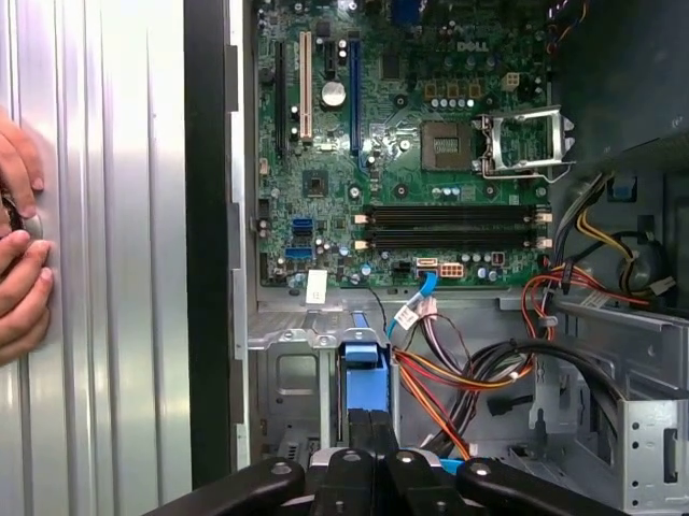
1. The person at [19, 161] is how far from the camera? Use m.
0.348
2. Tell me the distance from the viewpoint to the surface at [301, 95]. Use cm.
34.2
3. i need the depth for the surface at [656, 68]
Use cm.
24.7
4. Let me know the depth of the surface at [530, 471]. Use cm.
34.4
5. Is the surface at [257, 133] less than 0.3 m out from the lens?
no
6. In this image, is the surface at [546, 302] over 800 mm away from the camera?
no
